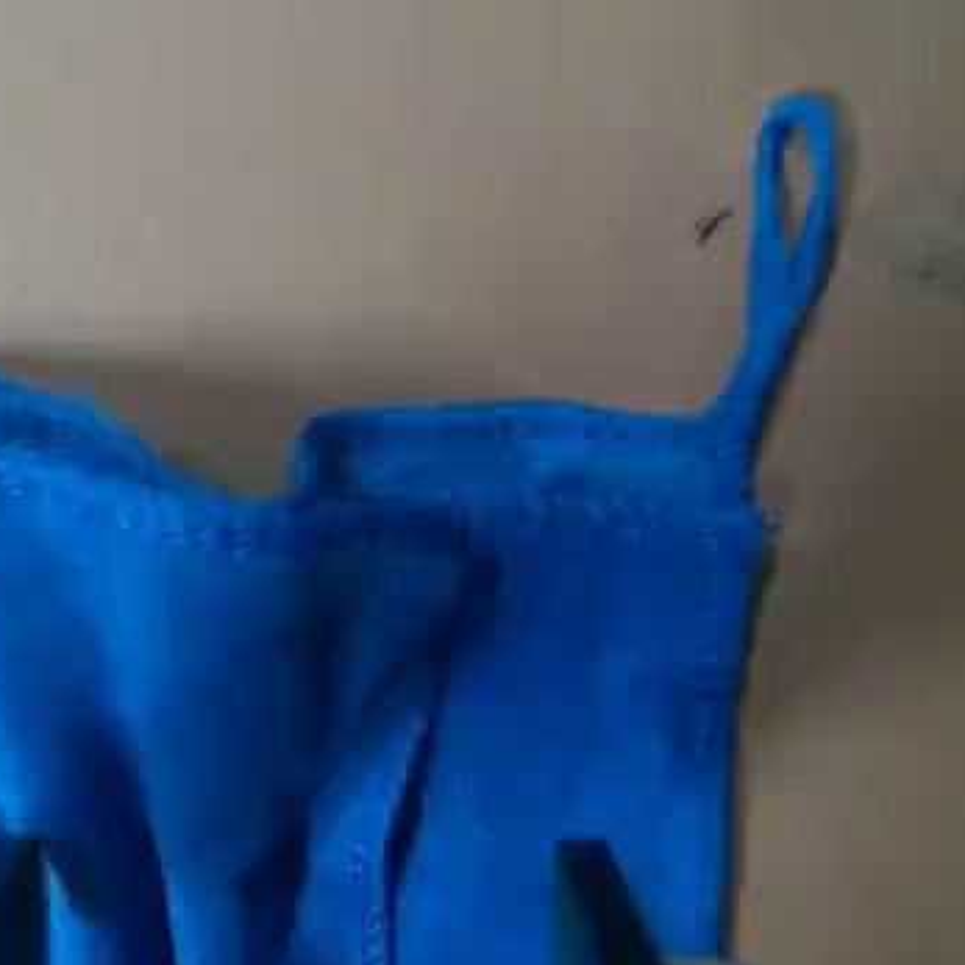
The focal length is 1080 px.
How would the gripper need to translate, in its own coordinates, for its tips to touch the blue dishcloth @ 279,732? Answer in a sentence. Getting the fingertips onto the blue dishcloth @ 279,732 requires moving 3mm left, 22mm up and 6mm back.
